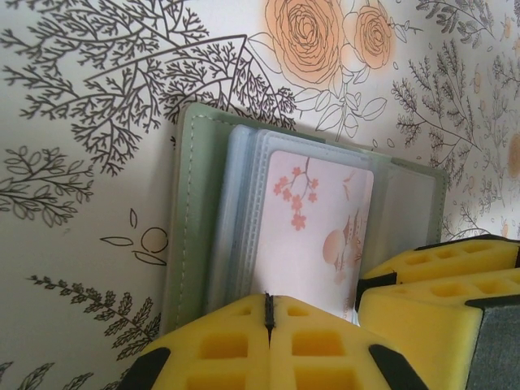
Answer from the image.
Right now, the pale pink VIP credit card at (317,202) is 3.8 centimeters from the gripper tips.
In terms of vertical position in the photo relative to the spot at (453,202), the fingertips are further down.
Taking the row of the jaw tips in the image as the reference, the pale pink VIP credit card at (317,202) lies above it.
